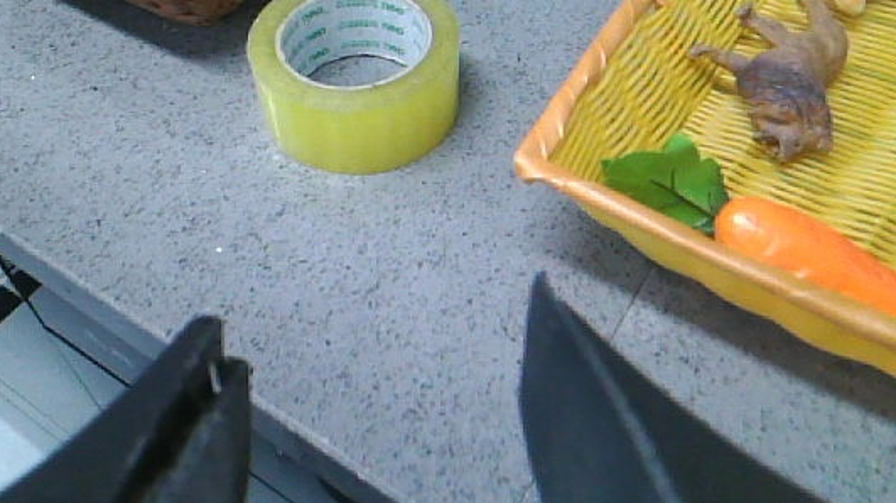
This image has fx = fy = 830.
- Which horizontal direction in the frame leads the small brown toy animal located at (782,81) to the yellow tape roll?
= left
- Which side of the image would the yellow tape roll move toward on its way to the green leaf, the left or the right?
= right
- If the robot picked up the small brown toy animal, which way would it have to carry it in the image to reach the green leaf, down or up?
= down
